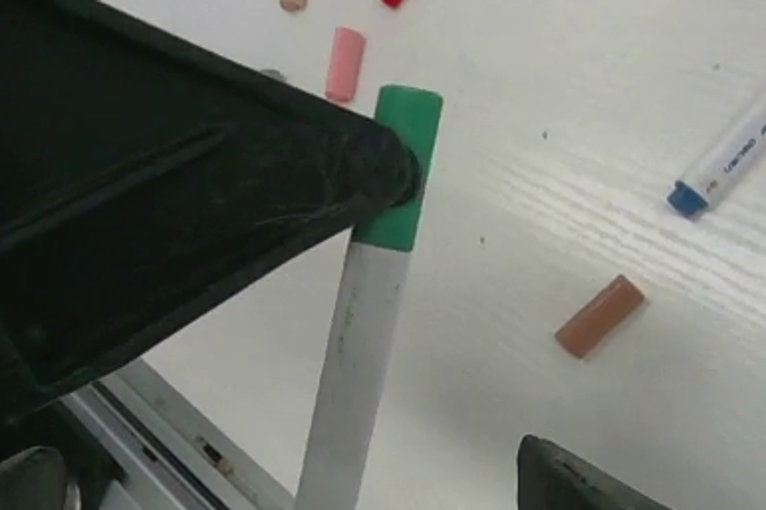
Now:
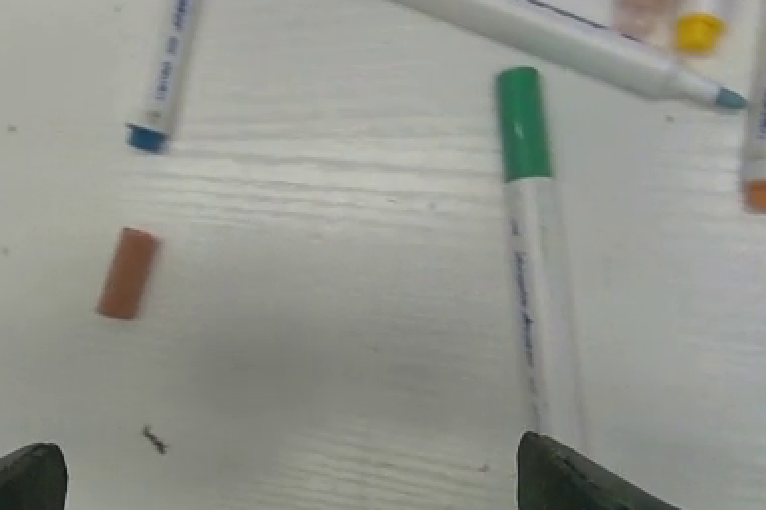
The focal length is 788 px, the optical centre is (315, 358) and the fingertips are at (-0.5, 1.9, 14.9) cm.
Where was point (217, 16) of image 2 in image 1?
out of view
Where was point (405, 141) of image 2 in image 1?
out of view
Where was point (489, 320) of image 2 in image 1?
out of view
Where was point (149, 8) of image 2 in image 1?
[759, 81]
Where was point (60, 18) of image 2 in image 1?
[651, 55]
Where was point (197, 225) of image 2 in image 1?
[695, 303]
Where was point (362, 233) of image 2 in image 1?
out of view
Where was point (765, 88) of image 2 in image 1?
out of view
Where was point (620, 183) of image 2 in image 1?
out of view
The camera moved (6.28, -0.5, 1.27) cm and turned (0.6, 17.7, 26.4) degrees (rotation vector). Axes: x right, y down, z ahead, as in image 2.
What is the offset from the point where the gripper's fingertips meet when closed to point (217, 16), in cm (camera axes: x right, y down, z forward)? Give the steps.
Same point in image 1: out of view, so can't triangulate
Depth ≈ 25.3 cm
Right of the camera = (x - centre x) * depth / focal length = (217 - 315) * 25.3 / 788 = -3.1 cm
Down from the camera = (y - centre y) * depth / focal length = (16 - 358) * 25.3 / 788 = -11.0 cm
Offset = (right, down, depth) - fingertips = (-3.1, -11.0, 25.3) - (-0.5, 1.9, 14.9) = (-2.6, -12.9, 10.4) cm
Between the fingers? no
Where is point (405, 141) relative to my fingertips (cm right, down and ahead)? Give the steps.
Same point in image 1: out of view, so can't triangulate
Depth ≈ 23.5 cm
Right of the camera = (x - centre x) * depth / focal length = (405 - 315) * 23.5 / 788 = 2.7 cm
Down from the camera = (y - centre y) * depth / focal length = (141 - 358) * 23.5 / 788 = -6.5 cm
Offset = (right, down, depth) - fingertips = (2.7, -6.5, 23.5) - (-0.5, 1.9, 14.9) = (3.2, -8.4, 8.6) cm
Between the fingers? no
